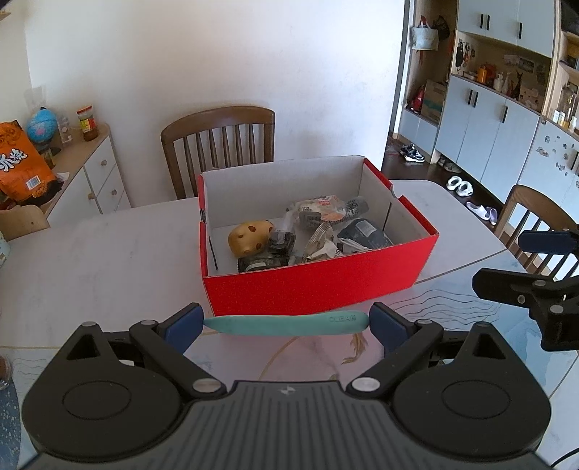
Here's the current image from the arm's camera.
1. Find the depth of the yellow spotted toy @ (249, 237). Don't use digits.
thirty-eight centimetres
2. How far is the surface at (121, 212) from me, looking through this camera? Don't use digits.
forty-nine centimetres
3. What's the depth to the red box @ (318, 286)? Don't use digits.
twenty-nine centimetres
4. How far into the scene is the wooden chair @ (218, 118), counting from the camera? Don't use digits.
ninety-four centimetres
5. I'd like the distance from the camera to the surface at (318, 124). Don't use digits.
one hundred thirteen centimetres
